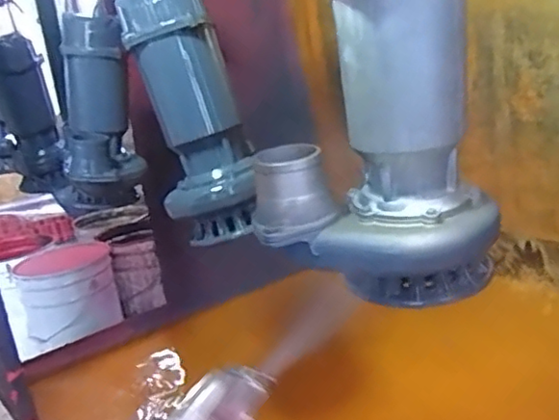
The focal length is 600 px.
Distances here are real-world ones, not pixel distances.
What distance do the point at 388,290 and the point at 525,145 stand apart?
0.91m

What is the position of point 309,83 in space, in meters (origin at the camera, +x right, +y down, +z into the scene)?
(0.093, -0.390, 1.848)

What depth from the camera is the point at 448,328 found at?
1458mm

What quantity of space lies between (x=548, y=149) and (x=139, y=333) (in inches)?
47.72

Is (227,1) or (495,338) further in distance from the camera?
(227,1)

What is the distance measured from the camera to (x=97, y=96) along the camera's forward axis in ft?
4.04

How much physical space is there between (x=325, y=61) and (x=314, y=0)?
0.573 feet

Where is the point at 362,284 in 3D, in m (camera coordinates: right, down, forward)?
(0.086, 0.077, 0.612)

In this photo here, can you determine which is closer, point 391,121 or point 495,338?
point 391,121

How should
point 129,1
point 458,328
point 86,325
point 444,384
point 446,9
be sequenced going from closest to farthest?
point 446,9
point 129,1
point 444,384
point 458,328
point 86,325

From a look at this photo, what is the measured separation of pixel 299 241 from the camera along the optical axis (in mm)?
597

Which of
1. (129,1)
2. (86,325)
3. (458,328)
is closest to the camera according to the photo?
(129,1)

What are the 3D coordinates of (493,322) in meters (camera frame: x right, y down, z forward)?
(0.537, 0.282, 1.468)

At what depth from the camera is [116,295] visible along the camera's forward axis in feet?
6.32

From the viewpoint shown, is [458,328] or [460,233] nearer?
[460,233]

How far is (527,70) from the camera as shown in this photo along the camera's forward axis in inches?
50.93

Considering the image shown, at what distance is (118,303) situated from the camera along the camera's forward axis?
6.254ft

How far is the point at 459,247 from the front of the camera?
565 mm

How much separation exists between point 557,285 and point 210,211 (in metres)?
1.09

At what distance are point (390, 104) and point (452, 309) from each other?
1.05 metres

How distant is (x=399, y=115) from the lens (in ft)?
1.83

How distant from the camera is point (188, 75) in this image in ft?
2.90

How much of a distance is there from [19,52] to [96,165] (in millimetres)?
481
